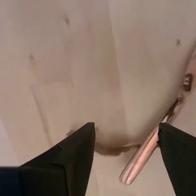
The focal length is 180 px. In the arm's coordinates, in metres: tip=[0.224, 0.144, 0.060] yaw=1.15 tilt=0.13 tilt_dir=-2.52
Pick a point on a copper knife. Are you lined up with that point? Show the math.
Copper knife: at (147, 152)
Going straight down, the gripper lands at: (131, 98)
Offset right in the picture ~ 0.018 m
Offset up in the picture ~ -0.057 m
Picture right, in the arm's axes = (cos(yaw), sin(yaw)) = (cos(1.15), sin(1.15)) = (0.408, 0.913)
Picture up, in the arm's axes = (-sin(yaw), cos(yaw)) = (-0.913, 0.408)
Move = offset right * picture right + offset up * picture up = 0.018 * (0.408, 0.913) + (-0.057) * (-0.913, 0.408) = (0.059, -0.007) m
Goal = tip + move = (0.224, 0.144) + (0.059, -0.007) = (0.283, 0.137) m
Length of the move = sqrt(0.059**2 + (-0.007)**2) = 0.059 m
Lined up (within 0.02 m)? 0.059 >= 0.02, so no
